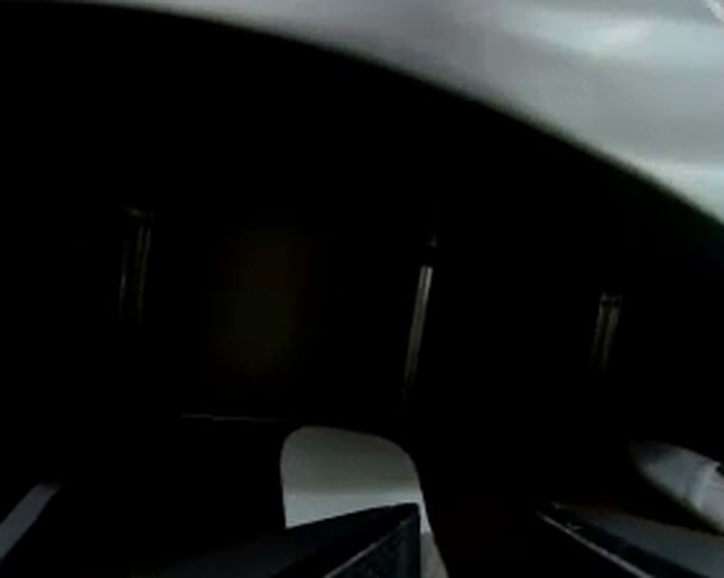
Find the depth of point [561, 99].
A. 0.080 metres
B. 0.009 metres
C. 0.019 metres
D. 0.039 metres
A
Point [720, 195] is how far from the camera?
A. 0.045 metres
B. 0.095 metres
B
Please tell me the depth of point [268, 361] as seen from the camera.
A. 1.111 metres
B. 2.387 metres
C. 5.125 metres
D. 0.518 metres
D
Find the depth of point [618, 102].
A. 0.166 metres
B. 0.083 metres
B
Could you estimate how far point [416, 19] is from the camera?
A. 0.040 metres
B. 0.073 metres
B
